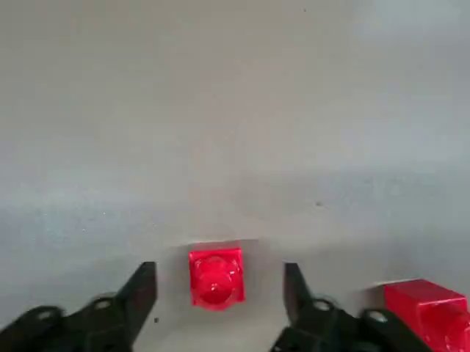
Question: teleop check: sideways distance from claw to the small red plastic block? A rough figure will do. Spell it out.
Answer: three millimetres left

